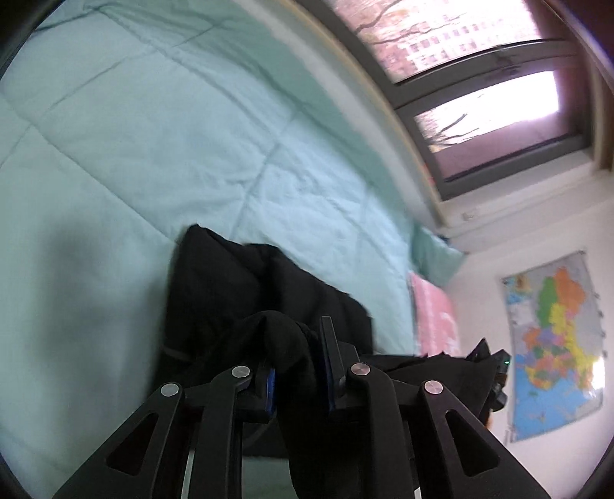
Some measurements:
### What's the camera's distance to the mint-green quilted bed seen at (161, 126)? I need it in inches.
The z-distance from the camera to the mint-green quilted bed seen at (161, 126) is 11.0 inches.

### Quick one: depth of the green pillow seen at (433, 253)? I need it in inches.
In this image, the depth of the green pillow seen at (433, 253) is roughly 40.0 inches.

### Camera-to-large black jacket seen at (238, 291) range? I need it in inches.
As far as I can tell, the large black jacket seen at (238, 291) is 12.2 inches from the camera.

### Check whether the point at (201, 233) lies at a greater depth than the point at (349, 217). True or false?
False.

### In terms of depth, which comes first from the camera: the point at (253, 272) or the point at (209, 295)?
Between the point at (253, 272) and the point at (209, 295), the one more in the foreground is the point at (209, 295).

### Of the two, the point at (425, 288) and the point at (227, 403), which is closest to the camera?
Of the point at (425, 288) and the point at (227, 403), the one in front from the camera's view is the point at (227, 403).

